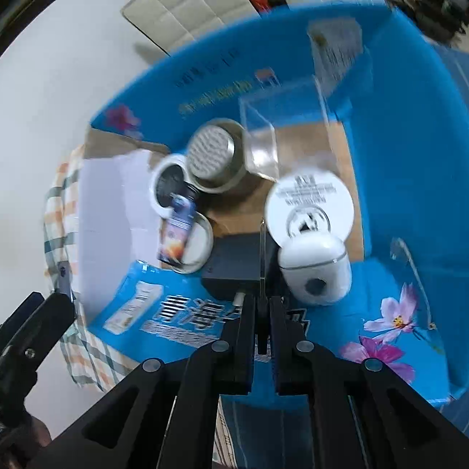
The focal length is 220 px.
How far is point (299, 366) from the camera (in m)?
0.07
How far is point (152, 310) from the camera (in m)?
0.18
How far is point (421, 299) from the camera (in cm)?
12.8
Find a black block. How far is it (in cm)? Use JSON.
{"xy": [238, 269], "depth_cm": 16.1}
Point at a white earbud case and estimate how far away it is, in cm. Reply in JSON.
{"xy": [314, 269], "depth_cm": 13.3}
